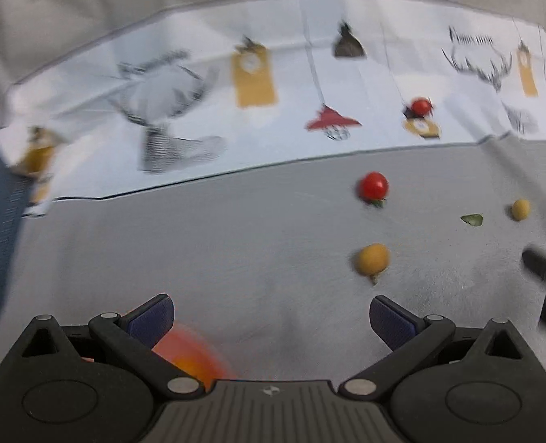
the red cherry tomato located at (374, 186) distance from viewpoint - 12.5 in
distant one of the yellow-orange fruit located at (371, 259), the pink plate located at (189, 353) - the yellow-orange fruit
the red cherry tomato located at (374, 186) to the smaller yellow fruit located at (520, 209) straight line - 8.1 in
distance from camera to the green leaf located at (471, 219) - 11.9 in
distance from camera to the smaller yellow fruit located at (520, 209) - 11.3 in
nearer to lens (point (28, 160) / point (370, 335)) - point (370, 335)
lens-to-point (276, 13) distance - 15.2 in
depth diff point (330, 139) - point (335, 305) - 5.1 in
